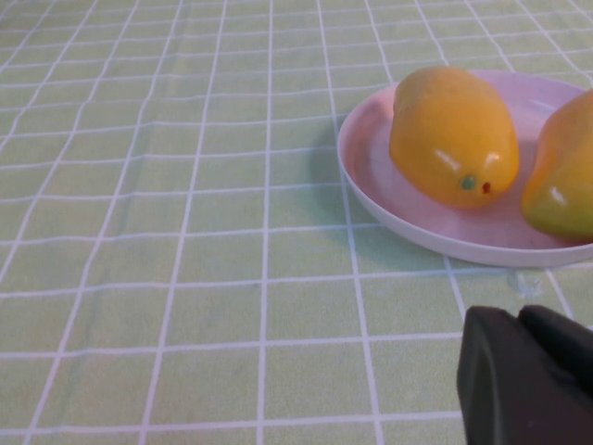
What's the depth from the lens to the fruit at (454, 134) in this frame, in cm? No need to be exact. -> 29
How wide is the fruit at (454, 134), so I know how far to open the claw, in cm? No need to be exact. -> 7
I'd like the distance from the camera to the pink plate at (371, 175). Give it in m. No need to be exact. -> 0.36
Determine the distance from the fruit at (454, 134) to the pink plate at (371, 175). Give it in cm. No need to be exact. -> 8
